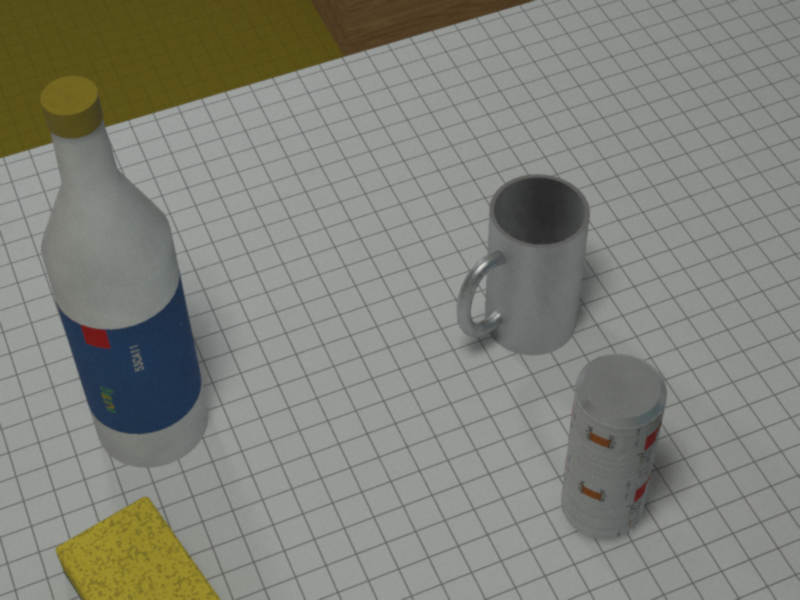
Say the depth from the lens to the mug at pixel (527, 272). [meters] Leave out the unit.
0.973
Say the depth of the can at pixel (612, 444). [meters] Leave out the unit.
0.860
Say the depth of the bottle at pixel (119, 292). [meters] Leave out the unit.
0.847
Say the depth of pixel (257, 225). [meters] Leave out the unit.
1.123
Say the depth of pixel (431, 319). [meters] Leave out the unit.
1.063
